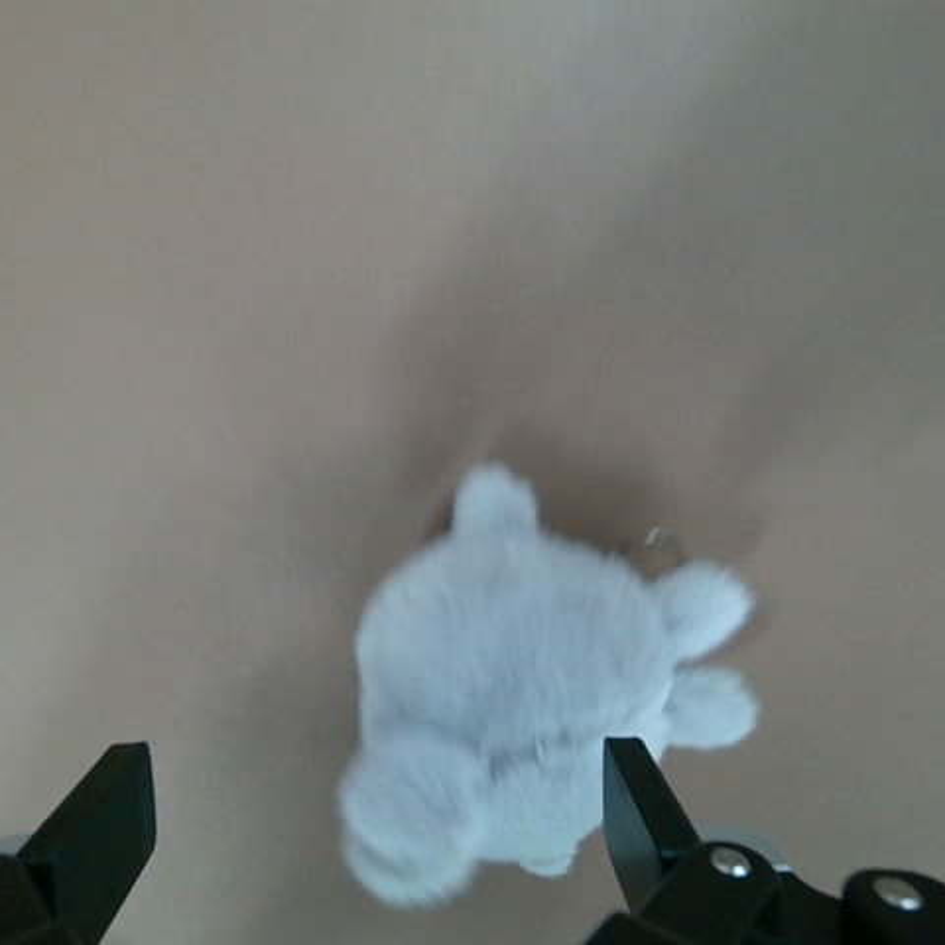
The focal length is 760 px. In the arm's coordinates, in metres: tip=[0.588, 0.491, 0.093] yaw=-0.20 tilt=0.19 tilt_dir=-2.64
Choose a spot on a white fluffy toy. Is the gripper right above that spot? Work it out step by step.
White fluffy toy: pixel (534, 690)
Where the gripper would land: (409, 665)
Offset right in the picture: about 0.033 m
Offset up in the picture: about -0.002 m
Picture right, in the arm's axes = (cos(yaw), sin(yaw)) = (cos(-0.20), sin(-0.20)) = (0.980, -0.199)
Picture up, in the arm's axes = (-sin(yaw), cos(yaw)) = (0.199, 0.980)
Move = offset right * picture right + offset up * picture up = 0.033 * (0.980, -0.199) + (-0.002) * (0.199, 0.980) = (0.032, -0.009) m
Goal = tip + move = (0.588, 0.491) + (0.032, -0.009) = (0.620, 0.482) m
Length of the move = sqrt(0.032^2 + (-0.009)^2) = 0.033 m
Lined up (within 0.02 m)? 0.033 >= 0.02, so no
